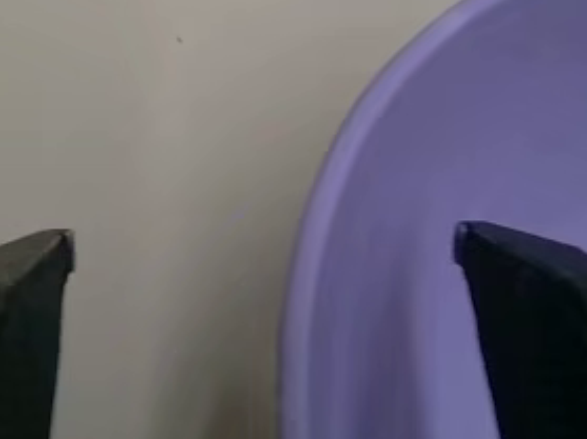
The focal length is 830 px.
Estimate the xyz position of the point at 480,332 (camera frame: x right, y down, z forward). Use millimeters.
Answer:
(21, 13, 97)

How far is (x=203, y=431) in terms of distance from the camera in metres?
0.122

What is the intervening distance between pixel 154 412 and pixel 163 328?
14 mm

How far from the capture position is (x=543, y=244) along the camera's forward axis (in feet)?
0.298

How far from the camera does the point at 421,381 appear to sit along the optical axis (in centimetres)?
11.3

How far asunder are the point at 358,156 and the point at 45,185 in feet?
0.240

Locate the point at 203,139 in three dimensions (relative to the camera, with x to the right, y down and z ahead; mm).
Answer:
(-17, -15, 150)

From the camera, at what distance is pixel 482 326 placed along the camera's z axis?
3.77 inches

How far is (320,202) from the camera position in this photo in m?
0.087

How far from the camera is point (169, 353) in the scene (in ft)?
0.423

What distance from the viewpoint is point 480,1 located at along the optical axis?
101 millimetres

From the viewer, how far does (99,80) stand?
0.155 metres

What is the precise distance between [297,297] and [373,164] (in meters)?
0.021

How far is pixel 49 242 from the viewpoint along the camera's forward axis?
91 mm

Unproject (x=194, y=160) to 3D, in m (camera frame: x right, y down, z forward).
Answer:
(-0.018, -0.011, 0.148)
